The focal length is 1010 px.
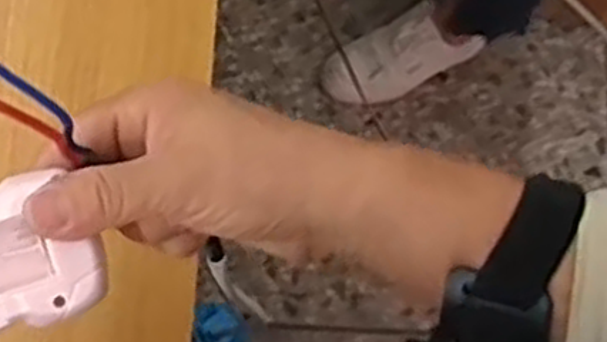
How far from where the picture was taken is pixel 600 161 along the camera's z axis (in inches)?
51.17

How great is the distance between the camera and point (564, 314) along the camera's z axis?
358 millimetres

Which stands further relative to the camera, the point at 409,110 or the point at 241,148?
the point at 409,110

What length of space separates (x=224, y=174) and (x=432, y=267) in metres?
0.08

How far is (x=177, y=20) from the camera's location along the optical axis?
1.833ft

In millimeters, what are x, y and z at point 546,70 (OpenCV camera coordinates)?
(300, -125, 1306)

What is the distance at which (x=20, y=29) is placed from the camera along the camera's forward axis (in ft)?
1.80

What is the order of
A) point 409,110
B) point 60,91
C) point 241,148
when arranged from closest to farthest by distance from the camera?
point 241,148 < point 60,91 < point 409,110

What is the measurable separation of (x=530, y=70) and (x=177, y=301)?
883 millimetres

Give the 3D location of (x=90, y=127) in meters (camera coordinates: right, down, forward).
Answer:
(-0.077, -0.016, 0.359)

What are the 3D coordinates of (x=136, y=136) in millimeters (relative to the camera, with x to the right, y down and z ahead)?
(-60, -13, 360)

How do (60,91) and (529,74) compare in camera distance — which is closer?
(60,91)

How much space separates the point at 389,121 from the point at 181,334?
0.80 metres

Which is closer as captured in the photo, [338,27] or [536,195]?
[536,195]

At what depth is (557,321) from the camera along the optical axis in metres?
0.36

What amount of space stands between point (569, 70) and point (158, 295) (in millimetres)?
903

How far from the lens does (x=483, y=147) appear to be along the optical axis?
129.3 centimetres

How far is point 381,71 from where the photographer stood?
125.9 centimetres

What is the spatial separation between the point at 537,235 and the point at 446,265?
0.03m

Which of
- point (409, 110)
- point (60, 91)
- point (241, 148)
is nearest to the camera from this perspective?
point (241, 148)

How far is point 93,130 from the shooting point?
0.36m

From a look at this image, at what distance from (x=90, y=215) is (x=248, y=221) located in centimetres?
5.5

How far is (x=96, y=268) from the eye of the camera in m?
0.34
